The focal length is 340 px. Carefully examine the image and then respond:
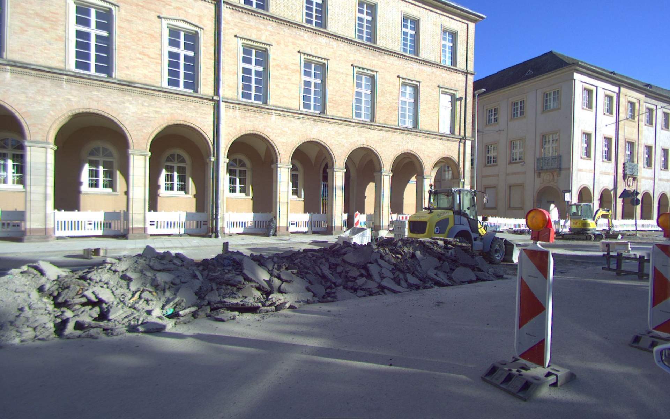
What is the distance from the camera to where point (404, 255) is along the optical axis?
7898 mm

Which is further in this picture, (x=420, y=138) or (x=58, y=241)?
(x=420, y=138)

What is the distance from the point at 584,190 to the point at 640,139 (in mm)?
10530

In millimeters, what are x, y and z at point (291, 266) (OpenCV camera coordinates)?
(-863, 979, 6442)

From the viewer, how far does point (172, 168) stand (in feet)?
56.9

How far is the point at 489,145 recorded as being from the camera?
37.2m

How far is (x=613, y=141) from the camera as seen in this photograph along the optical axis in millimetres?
31646

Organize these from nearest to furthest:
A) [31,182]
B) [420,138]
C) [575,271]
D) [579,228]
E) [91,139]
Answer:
[575,271], [31,182], [91,139], [420,138], [579,228]

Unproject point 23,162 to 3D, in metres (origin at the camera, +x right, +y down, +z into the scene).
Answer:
(-13.19, -1.99, 14.42)

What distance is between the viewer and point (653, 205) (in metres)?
41.0

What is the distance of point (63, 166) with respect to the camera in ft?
49.1

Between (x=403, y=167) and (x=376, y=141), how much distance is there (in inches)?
218

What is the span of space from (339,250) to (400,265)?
1.37 metres

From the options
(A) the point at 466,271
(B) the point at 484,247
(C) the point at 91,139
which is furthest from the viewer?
(C) the point at 91,139

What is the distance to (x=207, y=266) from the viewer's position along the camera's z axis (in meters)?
5.78

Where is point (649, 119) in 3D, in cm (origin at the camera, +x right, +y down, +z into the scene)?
(3143, -891, 3464)

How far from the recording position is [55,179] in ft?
48.6

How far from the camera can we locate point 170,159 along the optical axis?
1726 cm

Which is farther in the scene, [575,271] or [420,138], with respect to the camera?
[420,138]

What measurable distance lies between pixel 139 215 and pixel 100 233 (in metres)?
1.86

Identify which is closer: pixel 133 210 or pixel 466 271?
pixel 466 271

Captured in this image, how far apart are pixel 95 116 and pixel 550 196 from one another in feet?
115

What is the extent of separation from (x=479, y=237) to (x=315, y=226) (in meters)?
9.55
